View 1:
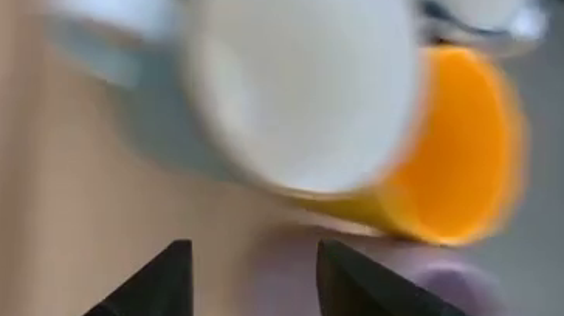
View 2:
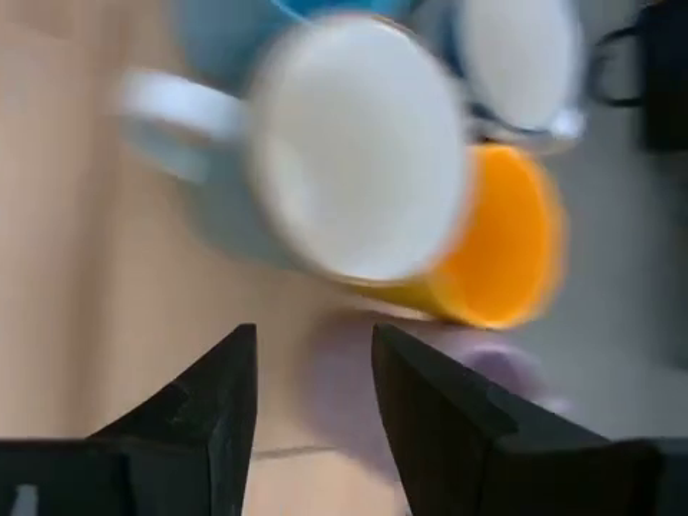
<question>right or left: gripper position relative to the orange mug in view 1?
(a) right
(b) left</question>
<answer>(b)</answer>
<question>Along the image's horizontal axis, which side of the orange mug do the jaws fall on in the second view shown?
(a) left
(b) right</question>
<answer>(a)</answer>
